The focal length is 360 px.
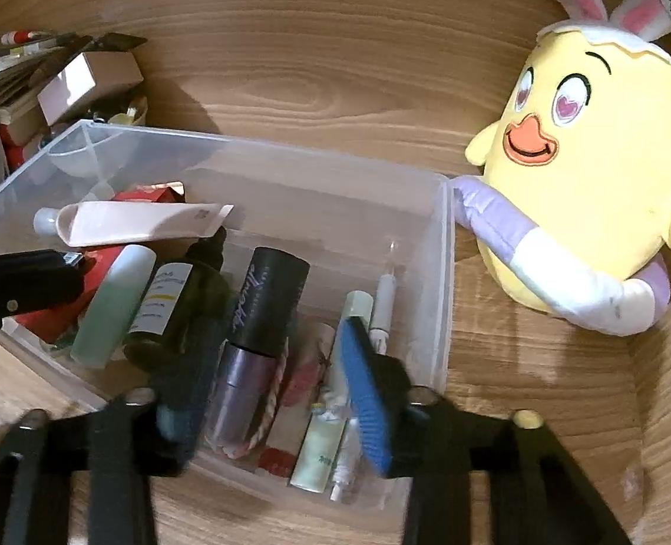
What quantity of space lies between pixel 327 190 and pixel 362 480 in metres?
0.15

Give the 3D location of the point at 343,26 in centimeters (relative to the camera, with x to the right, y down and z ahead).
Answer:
(1.2, -18.0, 22.5)

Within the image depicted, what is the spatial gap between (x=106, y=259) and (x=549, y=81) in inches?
10.39

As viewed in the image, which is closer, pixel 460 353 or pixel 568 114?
pixel 568 114

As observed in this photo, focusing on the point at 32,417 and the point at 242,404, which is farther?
the point at 242,404

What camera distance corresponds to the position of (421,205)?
0.20 meters

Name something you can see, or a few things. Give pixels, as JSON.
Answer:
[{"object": "yellow plush chick", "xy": [596, 177]}]

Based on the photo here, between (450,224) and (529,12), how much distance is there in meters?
0.19

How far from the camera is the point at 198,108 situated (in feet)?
0.95

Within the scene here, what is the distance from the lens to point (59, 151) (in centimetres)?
18.7

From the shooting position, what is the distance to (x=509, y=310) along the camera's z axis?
221mm

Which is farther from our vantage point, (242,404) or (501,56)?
(501,56)

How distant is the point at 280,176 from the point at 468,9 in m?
0.19

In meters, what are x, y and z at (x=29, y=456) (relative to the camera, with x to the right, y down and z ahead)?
(-0.058, 0.040, 0.047)

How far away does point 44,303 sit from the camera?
0.12 metres

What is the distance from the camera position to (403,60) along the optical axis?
0.24 meters

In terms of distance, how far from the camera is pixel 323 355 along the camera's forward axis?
0.576ft

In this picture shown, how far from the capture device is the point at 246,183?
0.688 feet
